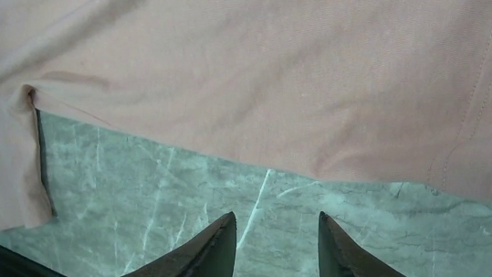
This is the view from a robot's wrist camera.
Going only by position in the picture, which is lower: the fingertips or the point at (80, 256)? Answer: The point at (80, 256) is lower in the picture.
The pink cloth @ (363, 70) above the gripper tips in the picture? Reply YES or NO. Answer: YES.
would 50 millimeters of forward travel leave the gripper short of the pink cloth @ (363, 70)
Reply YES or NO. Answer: YES.
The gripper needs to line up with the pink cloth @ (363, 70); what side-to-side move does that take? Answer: I'd say 4.4 centimeters right.
